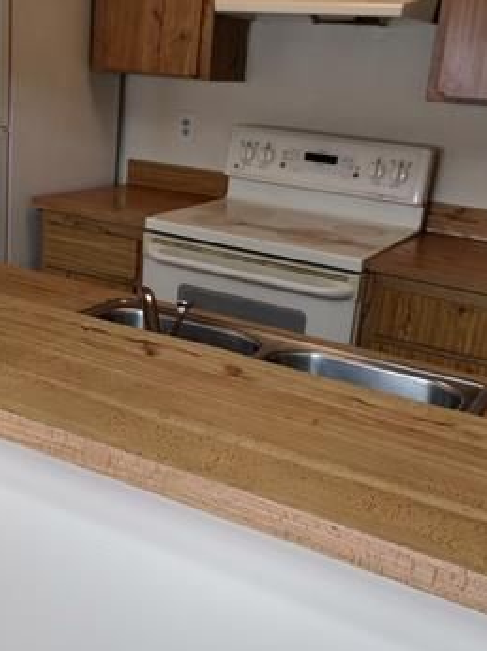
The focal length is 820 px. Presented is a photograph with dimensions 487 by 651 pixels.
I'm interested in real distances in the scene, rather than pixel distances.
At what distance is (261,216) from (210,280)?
0.42m

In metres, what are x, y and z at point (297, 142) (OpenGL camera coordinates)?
(0.21, 0.72, -3.20)

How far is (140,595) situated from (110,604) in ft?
0.18

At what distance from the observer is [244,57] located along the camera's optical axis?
331 centimetres

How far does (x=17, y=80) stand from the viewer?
295cm

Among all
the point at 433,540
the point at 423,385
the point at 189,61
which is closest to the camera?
the point at 433,540

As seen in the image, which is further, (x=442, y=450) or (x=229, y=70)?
(x=229, y=70)

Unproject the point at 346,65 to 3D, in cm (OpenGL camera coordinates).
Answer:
(40, 101, -317)

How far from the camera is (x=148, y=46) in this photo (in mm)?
3116

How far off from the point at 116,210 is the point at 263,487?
2.37 m

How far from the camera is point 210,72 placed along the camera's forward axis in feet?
10.1

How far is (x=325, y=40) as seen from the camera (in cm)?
318

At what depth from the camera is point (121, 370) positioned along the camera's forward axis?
3.45 ft

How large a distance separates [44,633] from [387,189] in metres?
2.27

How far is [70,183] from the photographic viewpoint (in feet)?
11.0

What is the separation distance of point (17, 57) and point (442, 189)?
165 centimetres

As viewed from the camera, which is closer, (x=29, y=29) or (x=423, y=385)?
(x=423, y=385)

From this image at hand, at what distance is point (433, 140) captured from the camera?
3101 mm

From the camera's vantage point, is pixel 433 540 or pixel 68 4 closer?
pixel 433 540

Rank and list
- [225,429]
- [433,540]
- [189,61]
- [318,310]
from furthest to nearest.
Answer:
[189,61] > [318,310] > [225,429] > [433,540]

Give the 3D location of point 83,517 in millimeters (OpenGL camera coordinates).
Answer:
(-210, -252, -1072)

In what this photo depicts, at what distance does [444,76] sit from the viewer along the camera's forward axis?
2.68 meters

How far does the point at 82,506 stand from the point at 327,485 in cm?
39
